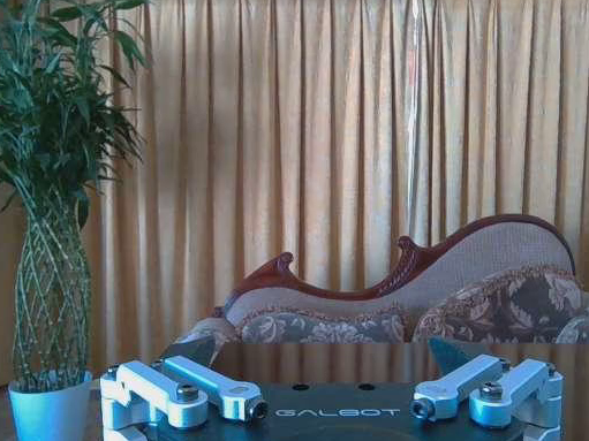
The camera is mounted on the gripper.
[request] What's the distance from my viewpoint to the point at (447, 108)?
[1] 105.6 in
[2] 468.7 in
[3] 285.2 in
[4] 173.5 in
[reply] [1] 105.6 in
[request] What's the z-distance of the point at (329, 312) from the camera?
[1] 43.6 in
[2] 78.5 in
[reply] [2] 78.5 in
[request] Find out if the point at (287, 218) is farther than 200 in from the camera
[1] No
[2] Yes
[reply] [1] No
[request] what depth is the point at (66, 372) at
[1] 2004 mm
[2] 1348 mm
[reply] [1] 2004 mm
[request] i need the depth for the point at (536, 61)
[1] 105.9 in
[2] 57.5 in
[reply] [1] 105.9 in
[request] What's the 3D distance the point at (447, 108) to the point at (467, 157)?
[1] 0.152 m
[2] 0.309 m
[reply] [2] 0.309 m
